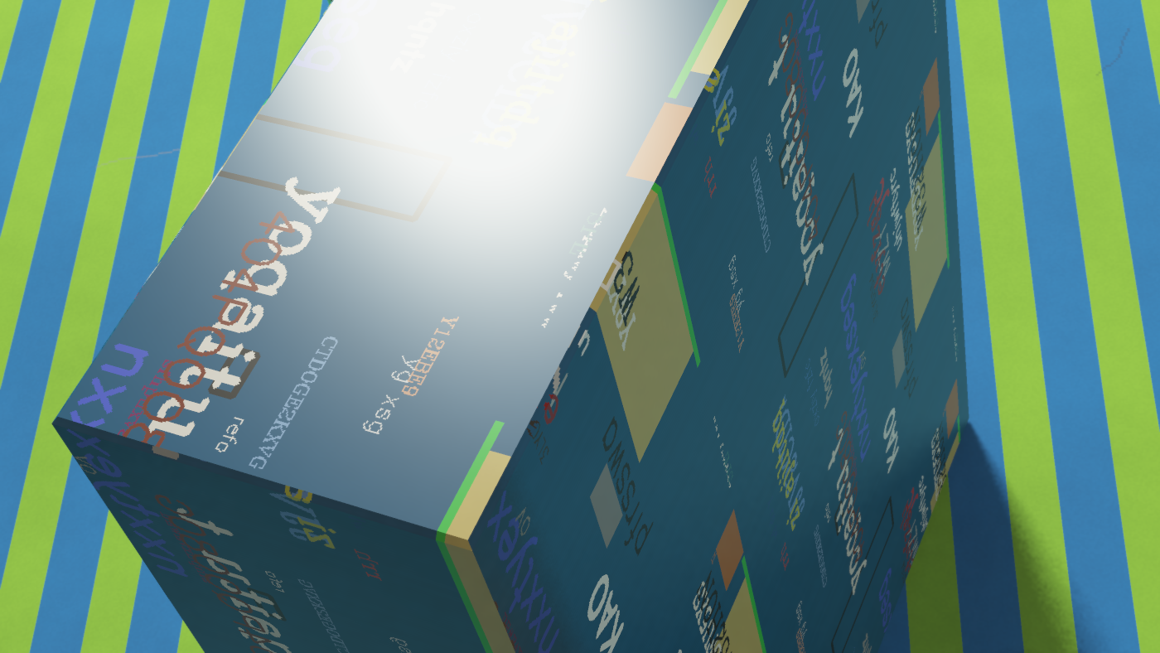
I want to know how far the surface at <942, 80> is from the camera. No need to be exact. -> 38 centimeters
What distance is there between the surface at <942, 80> and the surface at <922, 645>? No need to be exact. -> 13 centimeters
Need the closer of the surface at <166, 22> and the surface at <823, 612> to the camera. -> the surface at <823, 612>
Find the real distance, not the image one, between the surface at <847, 550> and the surface at <591, 440>. No need to be exact. -> 15 centimeters
Say the depth of the surface at <888, 459>. No need to be exact. -> 41 centimeters
Any idea how far the surface at <166, 22> is from the surface at <823, 612>? No need to be exact. -> 31 centimeters
